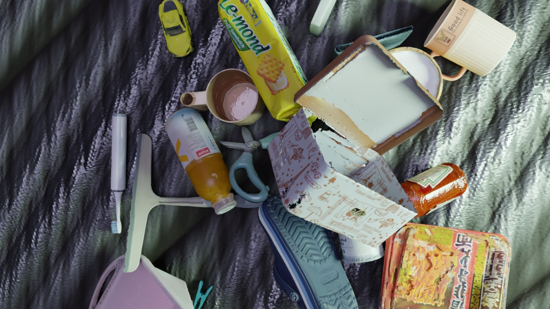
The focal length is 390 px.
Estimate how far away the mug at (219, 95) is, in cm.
66.0
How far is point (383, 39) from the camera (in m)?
0.63
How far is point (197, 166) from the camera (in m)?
0.63
